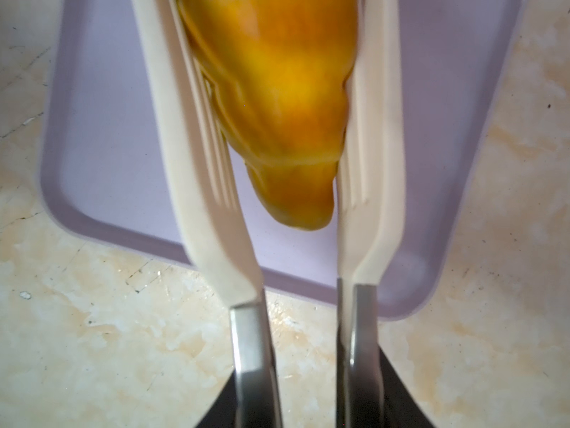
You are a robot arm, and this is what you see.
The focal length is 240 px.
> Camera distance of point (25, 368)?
7.9 inches.
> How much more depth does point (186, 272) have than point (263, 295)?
4.6 inches.
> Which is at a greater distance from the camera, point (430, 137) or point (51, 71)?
Point (51, 71).
